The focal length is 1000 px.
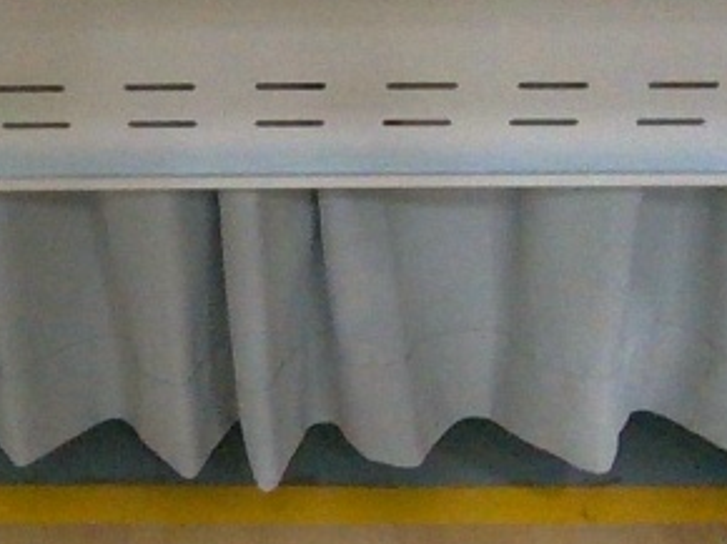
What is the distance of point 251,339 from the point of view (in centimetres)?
82.9

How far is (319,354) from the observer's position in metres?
0.896

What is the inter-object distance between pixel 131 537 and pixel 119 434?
129 mm

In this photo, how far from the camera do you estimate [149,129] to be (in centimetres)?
72.1

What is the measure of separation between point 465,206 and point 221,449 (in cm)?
32.6

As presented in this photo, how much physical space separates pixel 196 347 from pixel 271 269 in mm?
110

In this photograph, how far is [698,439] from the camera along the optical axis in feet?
3.333

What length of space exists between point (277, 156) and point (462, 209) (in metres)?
0.182

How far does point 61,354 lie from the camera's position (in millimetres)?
869

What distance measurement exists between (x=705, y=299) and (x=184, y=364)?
0.451 m

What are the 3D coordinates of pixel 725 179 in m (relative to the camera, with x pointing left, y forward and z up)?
(-0.261, 0.773, 0.068)

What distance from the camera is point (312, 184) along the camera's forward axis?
76.1cm

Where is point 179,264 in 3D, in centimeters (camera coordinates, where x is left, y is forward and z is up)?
(15.2, 81.0, 0.6)

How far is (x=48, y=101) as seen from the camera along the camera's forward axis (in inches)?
27.44

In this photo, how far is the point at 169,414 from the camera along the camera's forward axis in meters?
0.875

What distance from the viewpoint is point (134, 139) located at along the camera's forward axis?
2.375 ft

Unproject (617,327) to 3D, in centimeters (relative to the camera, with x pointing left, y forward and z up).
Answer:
(-20.5, 85.6, -4.5)

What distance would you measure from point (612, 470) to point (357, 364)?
268 millimetres
